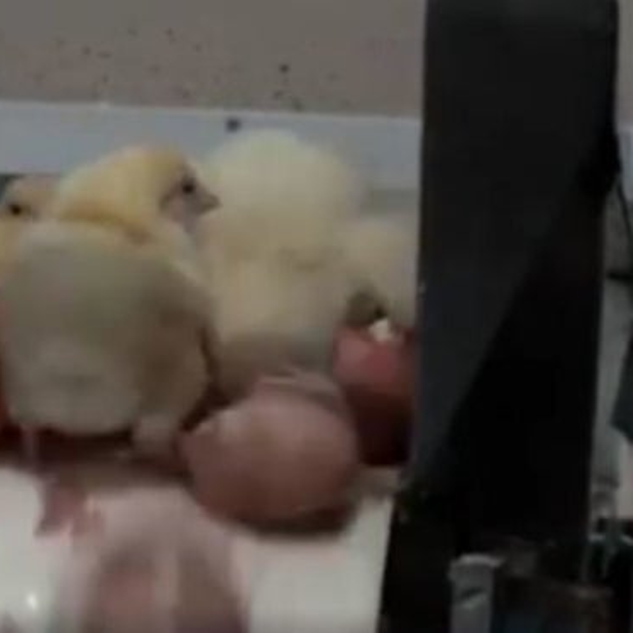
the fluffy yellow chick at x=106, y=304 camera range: 977mm
